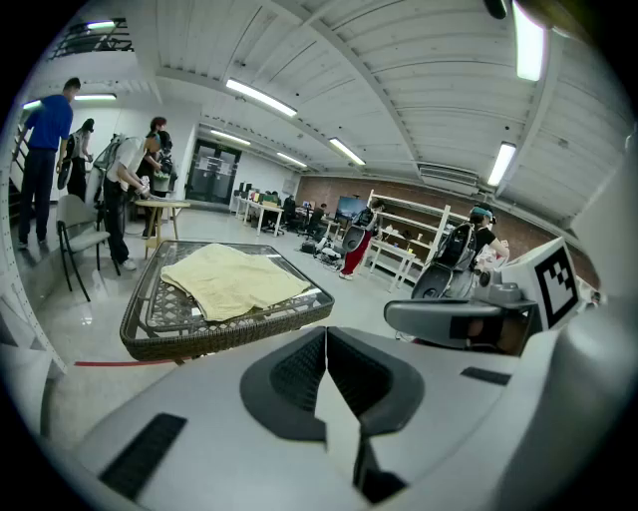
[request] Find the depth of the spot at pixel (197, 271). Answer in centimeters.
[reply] 42.0 centimeters
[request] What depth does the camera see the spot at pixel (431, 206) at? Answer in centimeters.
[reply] 341.9 centimeters
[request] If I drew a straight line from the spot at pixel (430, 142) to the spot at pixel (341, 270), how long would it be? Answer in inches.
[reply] 118.6 inches
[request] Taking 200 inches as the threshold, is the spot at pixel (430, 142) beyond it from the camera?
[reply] no
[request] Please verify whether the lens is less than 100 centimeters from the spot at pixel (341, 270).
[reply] no
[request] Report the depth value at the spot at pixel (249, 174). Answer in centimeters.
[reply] 546.1 centimeters
